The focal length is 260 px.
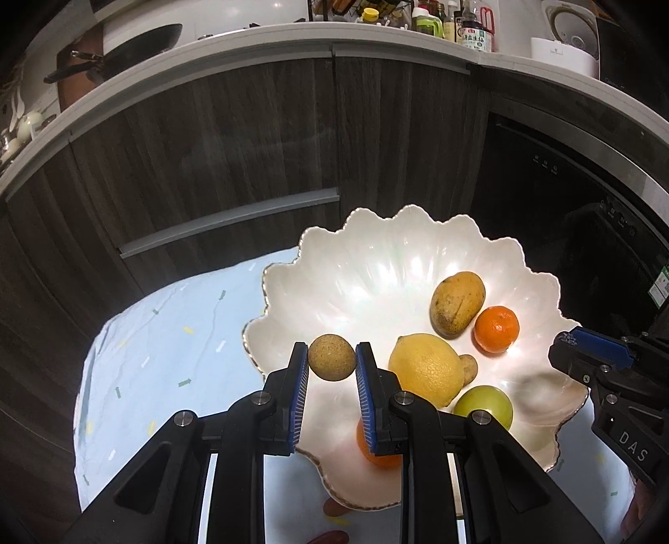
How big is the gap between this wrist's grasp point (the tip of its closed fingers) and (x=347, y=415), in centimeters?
8.4

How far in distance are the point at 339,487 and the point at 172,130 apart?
1.897 ft

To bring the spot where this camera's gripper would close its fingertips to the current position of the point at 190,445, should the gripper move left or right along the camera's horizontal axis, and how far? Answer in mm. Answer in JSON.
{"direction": "left", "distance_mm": 38}

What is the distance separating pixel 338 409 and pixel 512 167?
64.4 cm

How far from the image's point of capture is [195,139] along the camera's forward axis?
0.397 meters

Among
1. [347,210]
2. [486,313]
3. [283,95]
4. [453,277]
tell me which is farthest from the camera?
[347,210]

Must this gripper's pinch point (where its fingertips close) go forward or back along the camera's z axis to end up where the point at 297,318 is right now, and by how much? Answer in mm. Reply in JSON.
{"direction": "forward", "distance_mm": 89}

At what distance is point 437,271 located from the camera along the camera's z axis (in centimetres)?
27.1

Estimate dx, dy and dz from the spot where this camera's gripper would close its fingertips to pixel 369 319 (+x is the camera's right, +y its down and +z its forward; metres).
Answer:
(0.038, -0.001, 0.122)

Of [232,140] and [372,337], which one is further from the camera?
[232,140]

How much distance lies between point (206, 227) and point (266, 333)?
1.515 ft

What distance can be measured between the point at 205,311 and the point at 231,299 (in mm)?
34

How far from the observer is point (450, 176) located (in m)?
0.631

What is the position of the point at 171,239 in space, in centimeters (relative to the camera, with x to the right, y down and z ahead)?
(-38.5, -11.0, 52.6)

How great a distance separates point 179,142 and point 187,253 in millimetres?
279

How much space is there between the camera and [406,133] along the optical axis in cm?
51.3

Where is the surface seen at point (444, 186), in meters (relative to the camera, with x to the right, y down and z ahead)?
(0.324, -0.283, 0.650)

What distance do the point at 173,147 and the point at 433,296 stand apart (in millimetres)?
529

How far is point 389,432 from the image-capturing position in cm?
6.3

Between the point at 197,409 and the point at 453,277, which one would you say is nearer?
the point at 197,409

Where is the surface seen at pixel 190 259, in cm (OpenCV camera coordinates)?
(-35.7, -6.5, 58.1)

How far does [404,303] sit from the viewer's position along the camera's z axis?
262 mm

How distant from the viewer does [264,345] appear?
17.6cm

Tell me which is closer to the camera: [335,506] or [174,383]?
[335,506]

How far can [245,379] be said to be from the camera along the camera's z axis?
0.214m

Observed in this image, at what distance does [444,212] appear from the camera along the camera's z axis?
0.722 m

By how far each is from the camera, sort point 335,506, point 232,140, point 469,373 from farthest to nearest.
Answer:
point 232,140, point 469,373, point 335,506
